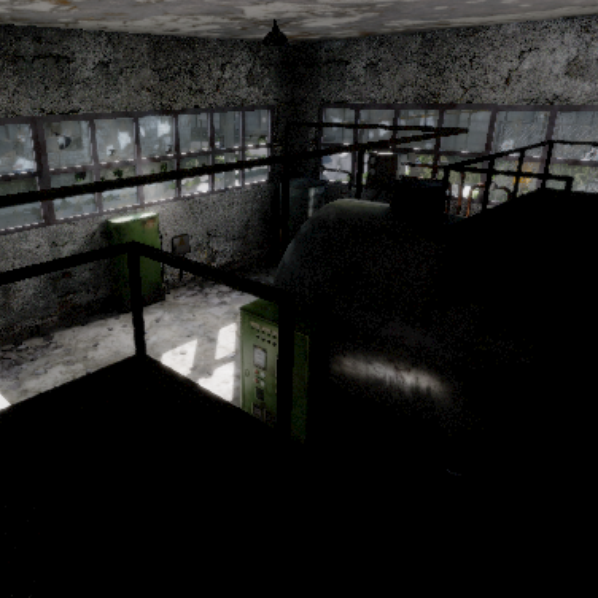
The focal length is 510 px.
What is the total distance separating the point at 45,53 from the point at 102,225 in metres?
4.13

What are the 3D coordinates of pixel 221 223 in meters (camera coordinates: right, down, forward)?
(-2.50, -2.41, 15.72)

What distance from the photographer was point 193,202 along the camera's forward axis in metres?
14.6

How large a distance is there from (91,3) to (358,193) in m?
5.85

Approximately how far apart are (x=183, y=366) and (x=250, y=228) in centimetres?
725

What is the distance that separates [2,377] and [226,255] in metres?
8.10

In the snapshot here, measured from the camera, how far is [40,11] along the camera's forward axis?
8113 mm

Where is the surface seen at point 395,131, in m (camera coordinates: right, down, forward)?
(2.65, -4.90, 15.19)

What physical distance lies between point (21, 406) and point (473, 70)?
548 inches

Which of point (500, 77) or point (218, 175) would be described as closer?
point (500, 77)

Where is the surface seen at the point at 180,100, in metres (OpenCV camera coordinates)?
(-3.26, -5.40, 13.24)

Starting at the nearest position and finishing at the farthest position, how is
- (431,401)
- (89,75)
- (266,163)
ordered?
(431,401) → (266,163) → (89,75)

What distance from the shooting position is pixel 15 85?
975 centimetres

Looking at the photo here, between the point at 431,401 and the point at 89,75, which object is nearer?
the point at 431,401

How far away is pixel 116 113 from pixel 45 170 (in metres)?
2.36

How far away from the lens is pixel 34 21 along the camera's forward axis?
9.14m

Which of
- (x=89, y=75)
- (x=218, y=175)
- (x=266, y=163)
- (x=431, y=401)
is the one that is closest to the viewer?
(x=431, y=401)

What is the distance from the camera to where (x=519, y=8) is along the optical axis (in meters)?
10.4

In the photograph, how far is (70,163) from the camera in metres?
34.5

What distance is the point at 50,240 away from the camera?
1131 cm

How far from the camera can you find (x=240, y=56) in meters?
14.5

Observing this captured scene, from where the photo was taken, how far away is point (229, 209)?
15835 millimetres

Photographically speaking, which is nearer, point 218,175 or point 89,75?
point 89,75
